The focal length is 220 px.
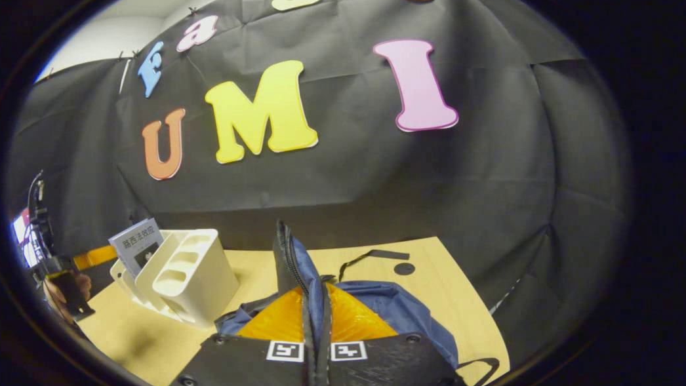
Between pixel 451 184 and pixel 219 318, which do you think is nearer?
pixel 219 318

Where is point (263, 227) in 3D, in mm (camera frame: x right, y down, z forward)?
(-246, 121, 630)

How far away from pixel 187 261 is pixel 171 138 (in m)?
0.597

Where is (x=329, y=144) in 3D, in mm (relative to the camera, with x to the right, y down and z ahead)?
(-31, -141, 535)

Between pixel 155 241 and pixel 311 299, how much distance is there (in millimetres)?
555

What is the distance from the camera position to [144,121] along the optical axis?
62.3cm

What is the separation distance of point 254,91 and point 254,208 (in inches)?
16.09

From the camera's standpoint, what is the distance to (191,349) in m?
0.227

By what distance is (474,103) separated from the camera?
0.430 metres

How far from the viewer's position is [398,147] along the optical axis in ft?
1.649

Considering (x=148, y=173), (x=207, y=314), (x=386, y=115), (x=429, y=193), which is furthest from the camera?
(x=148, y=173)

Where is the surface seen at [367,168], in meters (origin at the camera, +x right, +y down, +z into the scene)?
(0.063, -0.071, 0.533)

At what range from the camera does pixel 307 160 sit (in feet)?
1.828

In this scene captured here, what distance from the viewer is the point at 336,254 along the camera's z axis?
0.614 meters

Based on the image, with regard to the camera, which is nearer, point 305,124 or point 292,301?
point 292,301

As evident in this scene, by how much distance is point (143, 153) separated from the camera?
2.156 feet

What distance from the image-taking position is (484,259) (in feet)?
1.785

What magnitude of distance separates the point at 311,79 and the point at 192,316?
691 millimetres

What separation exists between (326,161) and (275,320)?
0.490m

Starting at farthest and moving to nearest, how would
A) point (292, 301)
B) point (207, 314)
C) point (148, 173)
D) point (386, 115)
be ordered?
1. point (148, 173)
2. point (386, 115)
3. point (207, 314)
4. point (292, 301)

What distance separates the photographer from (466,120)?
45.1 cm

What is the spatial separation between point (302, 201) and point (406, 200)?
0.286 metres

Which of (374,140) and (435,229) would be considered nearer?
(374,140)
